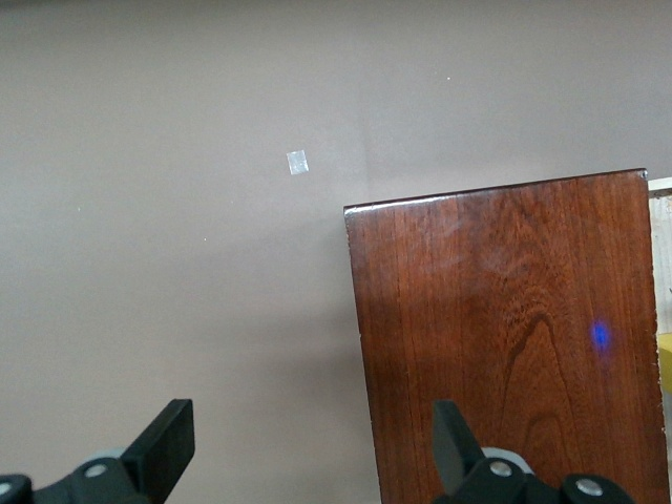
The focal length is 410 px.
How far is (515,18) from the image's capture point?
0.524m

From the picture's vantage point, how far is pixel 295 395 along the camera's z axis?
1.884 ft

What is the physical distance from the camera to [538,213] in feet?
1.121

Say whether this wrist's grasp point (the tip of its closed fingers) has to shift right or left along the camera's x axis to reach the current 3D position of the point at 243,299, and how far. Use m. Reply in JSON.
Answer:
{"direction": "left", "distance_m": 0.123}

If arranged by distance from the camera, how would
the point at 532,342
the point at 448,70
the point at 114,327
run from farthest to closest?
the point at 114,327, the point at 448,70, the point at 532,342

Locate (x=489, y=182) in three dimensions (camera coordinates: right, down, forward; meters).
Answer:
(0.202, -0.100, 0.543)

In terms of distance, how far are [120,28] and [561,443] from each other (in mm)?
702

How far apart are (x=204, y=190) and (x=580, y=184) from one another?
443 millimetres

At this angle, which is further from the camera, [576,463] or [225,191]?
[225,191]

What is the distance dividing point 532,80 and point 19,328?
78.7 cm

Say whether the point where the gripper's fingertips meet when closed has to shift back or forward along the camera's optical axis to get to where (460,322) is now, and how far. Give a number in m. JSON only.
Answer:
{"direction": "forward", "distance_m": 0.187}

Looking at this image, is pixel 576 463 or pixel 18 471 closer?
pixel 576 463

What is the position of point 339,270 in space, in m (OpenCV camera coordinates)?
(0.001, 0.019, 0.558)

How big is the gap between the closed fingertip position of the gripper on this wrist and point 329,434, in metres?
0.456

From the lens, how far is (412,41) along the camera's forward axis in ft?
1.738

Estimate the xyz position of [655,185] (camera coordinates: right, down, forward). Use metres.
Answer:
(0.292, -0.066, 0.371)

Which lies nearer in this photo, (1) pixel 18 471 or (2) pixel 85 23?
(2) pixel 85 23

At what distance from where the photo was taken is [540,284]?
34.7cm

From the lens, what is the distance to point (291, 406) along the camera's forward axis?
576mm

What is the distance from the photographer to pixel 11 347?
0.579 m

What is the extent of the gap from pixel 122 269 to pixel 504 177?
53.9cm

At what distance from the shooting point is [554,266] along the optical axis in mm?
345

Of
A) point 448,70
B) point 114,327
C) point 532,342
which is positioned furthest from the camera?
point 114,327

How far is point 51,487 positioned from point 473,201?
32.0 centimetres

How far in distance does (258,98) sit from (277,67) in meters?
0.047

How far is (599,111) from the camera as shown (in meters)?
0.531

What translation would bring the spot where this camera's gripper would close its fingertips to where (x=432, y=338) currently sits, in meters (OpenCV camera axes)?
(0.091, 0.009, 0.189)
